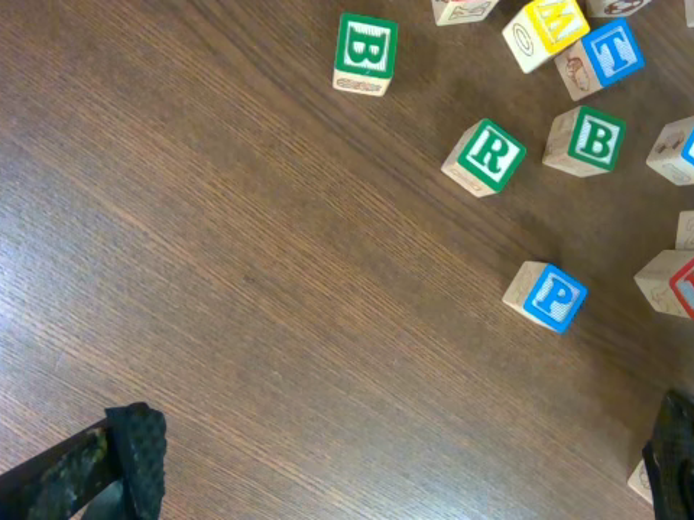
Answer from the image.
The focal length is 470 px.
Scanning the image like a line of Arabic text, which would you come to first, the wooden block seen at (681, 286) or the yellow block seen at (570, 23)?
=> The wooden block
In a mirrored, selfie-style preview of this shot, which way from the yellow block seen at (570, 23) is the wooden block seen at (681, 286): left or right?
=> Left
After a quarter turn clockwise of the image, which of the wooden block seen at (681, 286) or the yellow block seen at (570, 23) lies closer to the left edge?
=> The wooden block
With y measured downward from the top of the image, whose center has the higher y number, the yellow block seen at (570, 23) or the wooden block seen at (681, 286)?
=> The wooden block
